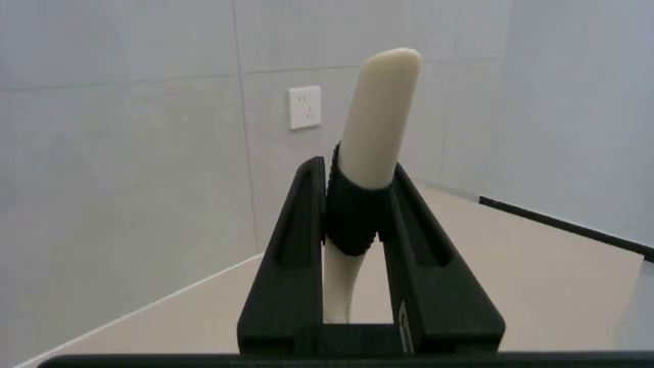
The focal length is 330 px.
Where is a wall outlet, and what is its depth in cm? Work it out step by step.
Position in the image: (302, 96)
Edge pixels: (304, 87), (306, 126)
Apparent size = √((306 - 304)² + (126 - 87)²) = 39 px
Actual size ≈ 8.5 cm
Distance = focal length · actual size / apparent size = 330 · 8.5 / 39 = 71.9 cm
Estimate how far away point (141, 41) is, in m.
0.492
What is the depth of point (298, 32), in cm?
67.2
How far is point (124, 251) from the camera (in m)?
0.553
